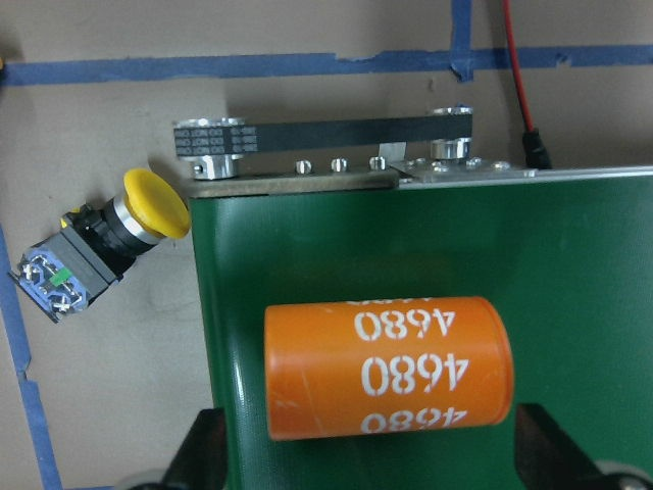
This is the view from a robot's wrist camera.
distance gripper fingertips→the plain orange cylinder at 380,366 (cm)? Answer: 2.1
